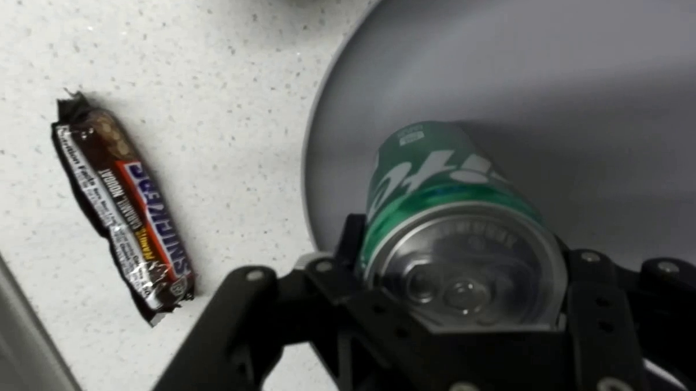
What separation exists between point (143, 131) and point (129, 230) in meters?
0.056

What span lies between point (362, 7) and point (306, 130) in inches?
2.55

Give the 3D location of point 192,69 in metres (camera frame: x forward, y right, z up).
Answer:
(0.220, -0.080, 0.065)

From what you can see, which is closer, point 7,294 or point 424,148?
point 424,148

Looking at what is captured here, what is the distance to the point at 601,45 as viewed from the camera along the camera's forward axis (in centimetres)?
19.7

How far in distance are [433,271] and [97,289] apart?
254mm

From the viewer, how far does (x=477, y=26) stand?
7.76 inches

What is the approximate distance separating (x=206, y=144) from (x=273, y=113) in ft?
0.141

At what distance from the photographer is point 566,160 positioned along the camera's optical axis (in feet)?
0.727

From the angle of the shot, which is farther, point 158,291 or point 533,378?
point 158,291

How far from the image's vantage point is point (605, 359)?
75 millimetres

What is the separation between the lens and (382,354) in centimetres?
8.1

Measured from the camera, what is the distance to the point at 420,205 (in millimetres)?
123

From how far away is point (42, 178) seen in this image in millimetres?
254

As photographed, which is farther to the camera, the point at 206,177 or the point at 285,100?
the point at 206,177

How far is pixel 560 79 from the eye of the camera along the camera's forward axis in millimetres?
205

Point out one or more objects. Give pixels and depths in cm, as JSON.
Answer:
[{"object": "gray plate", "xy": [552, 49], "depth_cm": 19.9}, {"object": "white counter", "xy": [246, 89], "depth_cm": 22.2}, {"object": "green can", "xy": [448, 216], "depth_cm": 12.0}]

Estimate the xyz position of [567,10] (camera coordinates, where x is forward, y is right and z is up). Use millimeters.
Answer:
(191, 102, 86)
